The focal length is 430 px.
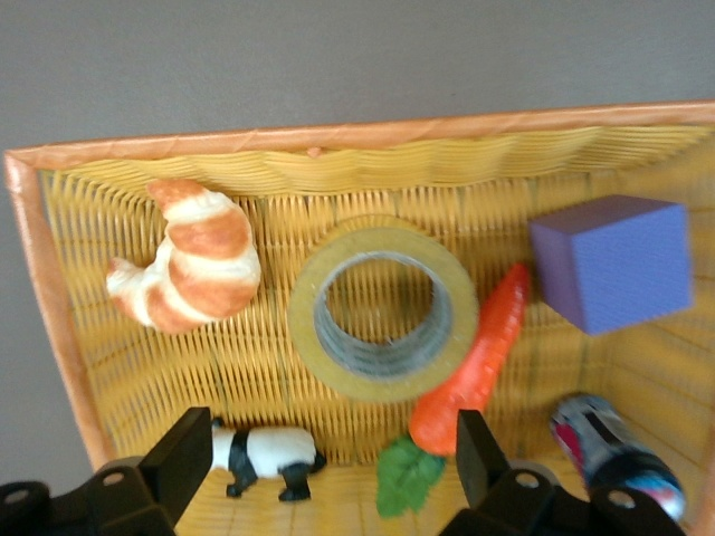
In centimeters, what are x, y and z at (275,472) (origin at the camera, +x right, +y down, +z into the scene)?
(-6.0, 14.1, 30.4)

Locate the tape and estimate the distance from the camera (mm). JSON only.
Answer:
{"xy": [383, 308], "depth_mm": 309}

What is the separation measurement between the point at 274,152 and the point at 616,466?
0.267 metres

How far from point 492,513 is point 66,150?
252 millimetres

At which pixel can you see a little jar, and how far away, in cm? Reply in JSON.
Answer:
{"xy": [617, 455], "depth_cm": 25.9}

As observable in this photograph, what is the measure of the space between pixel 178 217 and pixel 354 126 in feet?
0.372

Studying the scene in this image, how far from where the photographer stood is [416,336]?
30.0cm

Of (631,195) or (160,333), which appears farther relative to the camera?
(160,333)

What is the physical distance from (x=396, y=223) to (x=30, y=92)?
0.809 feet

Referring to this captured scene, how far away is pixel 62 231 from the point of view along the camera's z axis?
0.245 meters

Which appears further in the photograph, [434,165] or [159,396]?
[159,396]

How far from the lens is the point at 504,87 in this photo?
273 millimetres

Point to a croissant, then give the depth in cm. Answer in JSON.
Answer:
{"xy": [193, 271], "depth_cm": 24.8}

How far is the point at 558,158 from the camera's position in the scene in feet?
0.841

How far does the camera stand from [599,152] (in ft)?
0.820

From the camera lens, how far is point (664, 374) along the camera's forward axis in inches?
11.24

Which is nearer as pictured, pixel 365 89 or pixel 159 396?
pixel 365 89

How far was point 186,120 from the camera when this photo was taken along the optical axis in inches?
10.90

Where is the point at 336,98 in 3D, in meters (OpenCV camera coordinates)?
(-0.015, -0.111, 0.274)

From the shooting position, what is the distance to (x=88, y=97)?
27.3 cm

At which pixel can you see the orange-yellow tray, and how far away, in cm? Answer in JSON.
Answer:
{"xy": [335, 140], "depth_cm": 22.1}

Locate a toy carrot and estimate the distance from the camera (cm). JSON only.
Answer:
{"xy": [477, 364], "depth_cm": 28.4}

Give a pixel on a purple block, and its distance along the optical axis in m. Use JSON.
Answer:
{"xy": [611, 261], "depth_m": 0.232}
